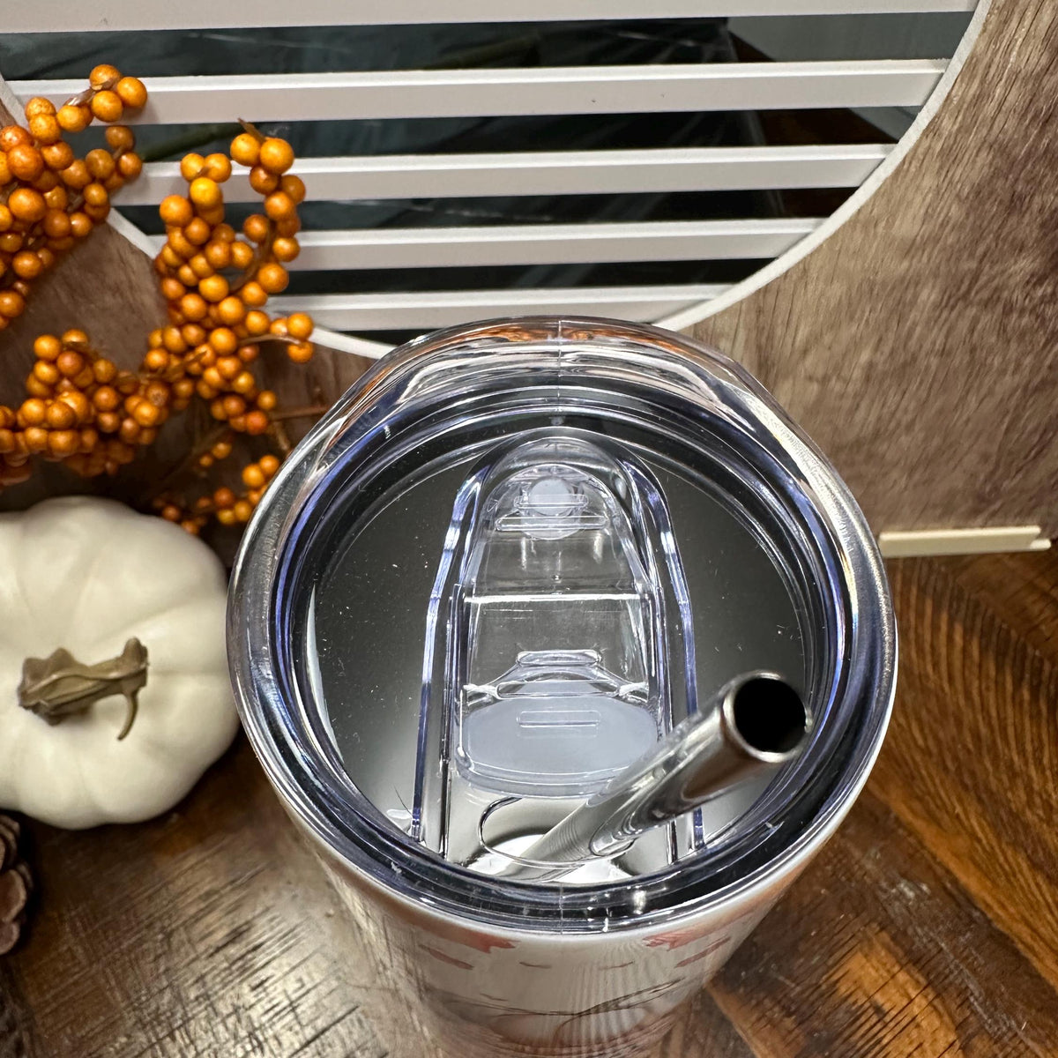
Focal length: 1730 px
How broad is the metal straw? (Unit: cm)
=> 0.8
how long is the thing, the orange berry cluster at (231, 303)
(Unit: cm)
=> 6.3
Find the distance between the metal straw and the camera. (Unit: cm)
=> 19.1
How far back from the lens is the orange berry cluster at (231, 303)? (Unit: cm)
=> 27.3
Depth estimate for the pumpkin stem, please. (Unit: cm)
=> 28.2
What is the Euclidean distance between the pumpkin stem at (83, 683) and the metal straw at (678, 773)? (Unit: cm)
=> 12.7
